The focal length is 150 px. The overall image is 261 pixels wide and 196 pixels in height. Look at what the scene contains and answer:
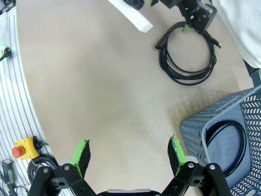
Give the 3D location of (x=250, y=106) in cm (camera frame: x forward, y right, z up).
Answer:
(30.0, 31.8, -1.2)

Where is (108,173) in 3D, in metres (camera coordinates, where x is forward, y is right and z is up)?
(0.321, -0.052, -0.171)

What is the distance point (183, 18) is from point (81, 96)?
337mm

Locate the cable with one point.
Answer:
(188, 57)

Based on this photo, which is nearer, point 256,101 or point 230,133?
point 256,101

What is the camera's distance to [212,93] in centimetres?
34.1

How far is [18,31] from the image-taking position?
32.1 centimetres

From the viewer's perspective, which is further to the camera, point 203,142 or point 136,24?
point 203,142

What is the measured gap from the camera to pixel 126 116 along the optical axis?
32.8 cm

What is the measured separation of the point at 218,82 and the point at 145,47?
211mm

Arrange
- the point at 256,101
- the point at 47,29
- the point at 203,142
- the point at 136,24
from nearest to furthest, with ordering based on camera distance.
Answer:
the point at 136,24 < the point at 203,142 < the point at 256,101 < the point at 47,29

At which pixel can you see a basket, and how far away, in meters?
(222,139), 0.334 meters

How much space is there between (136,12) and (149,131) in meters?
0.252

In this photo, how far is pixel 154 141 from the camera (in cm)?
32.9

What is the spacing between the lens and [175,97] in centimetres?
33.5

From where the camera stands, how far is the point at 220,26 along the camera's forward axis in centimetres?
35.0

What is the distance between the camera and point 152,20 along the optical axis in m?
0.340

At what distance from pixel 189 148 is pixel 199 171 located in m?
0.236

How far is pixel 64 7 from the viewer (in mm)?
331
